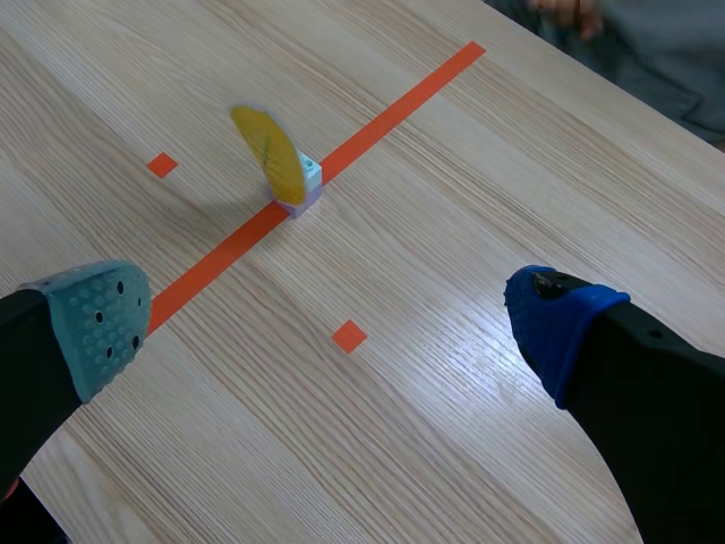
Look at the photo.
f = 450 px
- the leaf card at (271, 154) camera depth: 30.5 centimetres.
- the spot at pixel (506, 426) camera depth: 31.6 centimetres.
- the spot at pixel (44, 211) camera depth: 35.1 centimetres.
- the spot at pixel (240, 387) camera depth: 31.1 centimetres.
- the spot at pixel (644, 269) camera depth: 37.8 centimetres.
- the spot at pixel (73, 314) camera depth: 8.6 centimetres.
